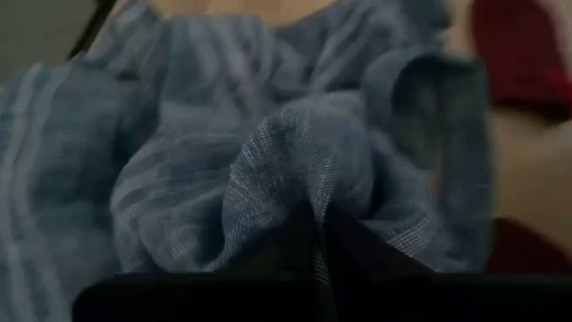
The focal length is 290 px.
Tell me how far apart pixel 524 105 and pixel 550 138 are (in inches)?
1.36

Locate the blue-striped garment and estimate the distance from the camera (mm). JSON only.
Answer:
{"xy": [304, 170], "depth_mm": 104}

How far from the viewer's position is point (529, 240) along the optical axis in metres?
0.197

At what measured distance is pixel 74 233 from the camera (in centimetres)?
13.7

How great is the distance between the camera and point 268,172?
10.6 cm

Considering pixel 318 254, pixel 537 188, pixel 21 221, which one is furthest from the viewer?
pixel 537 188

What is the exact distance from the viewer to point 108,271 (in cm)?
13.9

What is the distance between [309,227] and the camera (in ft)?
0.265

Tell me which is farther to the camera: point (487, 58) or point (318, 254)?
point (487, 58)

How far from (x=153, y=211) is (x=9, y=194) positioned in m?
0.076

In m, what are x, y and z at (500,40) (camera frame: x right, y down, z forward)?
(0.204, -0.117, 0.276)

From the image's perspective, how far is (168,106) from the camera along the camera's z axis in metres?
0.162

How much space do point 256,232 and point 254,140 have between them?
0.033 meters

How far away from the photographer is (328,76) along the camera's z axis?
0.689ft

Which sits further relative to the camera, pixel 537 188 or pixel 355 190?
pixel 537 188

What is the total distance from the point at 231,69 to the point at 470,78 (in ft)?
0.487

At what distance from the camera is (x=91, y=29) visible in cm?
34.3

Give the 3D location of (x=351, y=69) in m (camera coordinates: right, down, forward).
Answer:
(0.046, -0.068, 0.211)
